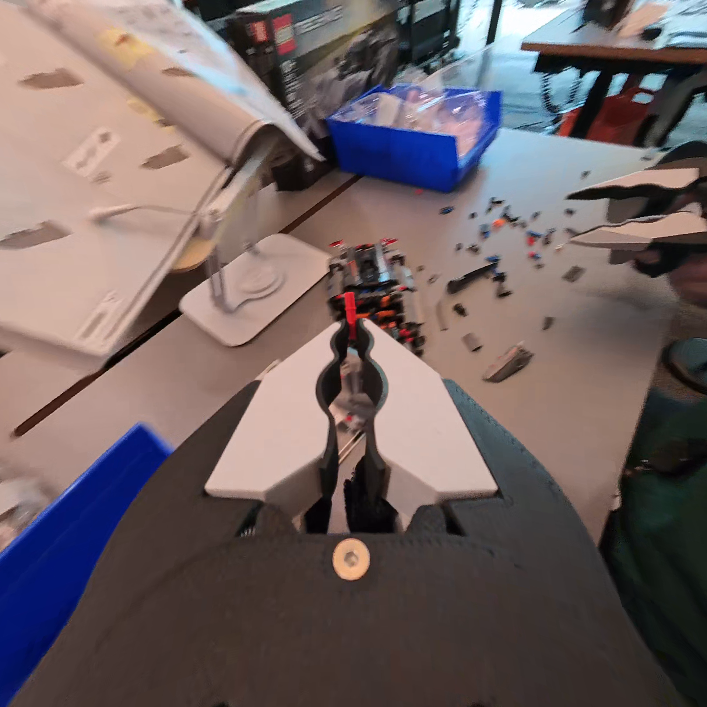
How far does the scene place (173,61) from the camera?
285 millimetres

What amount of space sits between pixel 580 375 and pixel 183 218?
1.497 feet

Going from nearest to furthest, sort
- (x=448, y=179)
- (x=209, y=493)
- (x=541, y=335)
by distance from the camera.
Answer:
1. (x=209, y=493)
2. (x=541, y=335)
3. (x=448, y=179)

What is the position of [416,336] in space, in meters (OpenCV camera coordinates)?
(0.078, -0.021, 0.367)

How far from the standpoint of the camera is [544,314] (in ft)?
1.316

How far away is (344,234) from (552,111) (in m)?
2.266

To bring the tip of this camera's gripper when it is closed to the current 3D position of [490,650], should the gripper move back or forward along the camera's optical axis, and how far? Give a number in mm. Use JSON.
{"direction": "back", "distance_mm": 112}

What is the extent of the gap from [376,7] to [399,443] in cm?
87.7

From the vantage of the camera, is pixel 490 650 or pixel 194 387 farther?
pixel 194 387

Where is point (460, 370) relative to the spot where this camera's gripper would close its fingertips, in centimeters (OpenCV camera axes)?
(13.2, 3.6, 21.5)

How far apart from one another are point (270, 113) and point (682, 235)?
20.04 inches

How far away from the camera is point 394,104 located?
1.774 ft

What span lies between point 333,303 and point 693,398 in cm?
141.3

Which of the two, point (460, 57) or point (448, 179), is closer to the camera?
point (448, 179)

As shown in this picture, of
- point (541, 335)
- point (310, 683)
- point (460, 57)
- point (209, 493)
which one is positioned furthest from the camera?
point (460, 57)

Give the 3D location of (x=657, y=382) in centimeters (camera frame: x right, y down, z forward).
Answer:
(112.5, 10.8, 109.9)

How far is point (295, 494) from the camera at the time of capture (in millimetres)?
67

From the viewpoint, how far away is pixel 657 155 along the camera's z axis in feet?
1.894

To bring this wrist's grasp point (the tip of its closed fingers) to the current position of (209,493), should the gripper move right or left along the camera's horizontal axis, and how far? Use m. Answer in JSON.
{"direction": "left", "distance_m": 0.031}

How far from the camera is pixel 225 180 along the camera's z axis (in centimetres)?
31.5

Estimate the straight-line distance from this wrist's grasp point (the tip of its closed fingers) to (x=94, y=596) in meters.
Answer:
0.124

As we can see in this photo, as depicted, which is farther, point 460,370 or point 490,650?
point 460,370

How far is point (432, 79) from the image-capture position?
0.616m

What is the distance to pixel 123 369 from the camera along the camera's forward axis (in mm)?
425

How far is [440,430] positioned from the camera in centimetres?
7.7

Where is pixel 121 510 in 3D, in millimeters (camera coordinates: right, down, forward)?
(-212, 144, 271)

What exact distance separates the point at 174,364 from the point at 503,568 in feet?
1.526
